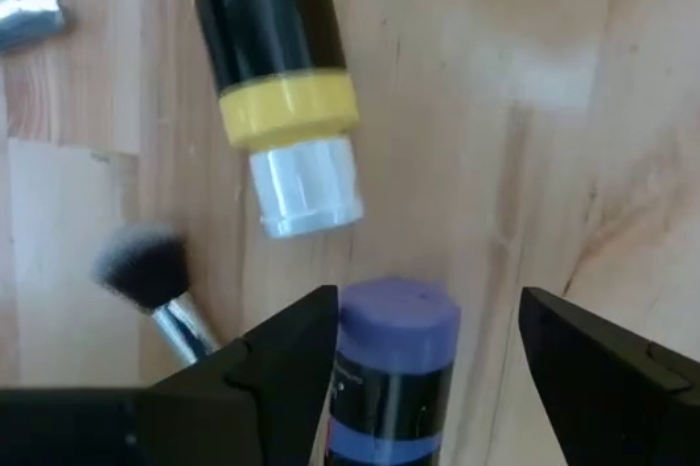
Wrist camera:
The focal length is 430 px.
### Holding the gripper in place, does the fluffy-headed brush near [145, 276] have to shift left to align with it horizontally?
1. Yes
2. No
2

### When the purple-capped paint bottle near [390, 354] is moved to the yellow bottle near [278, 98], does it go right or left in the photo?
1. right
2. left
2

### What's the vertical direction in the image for the gripper to approach the yellow bottle near [278, 98]?
1. down
2. up
2

### The yellow bottle near [278, 98] remains still. In the picture, must the purple-capped paint bottle near [390, 354] travel down or up to get to it?
1. down
2. up
2

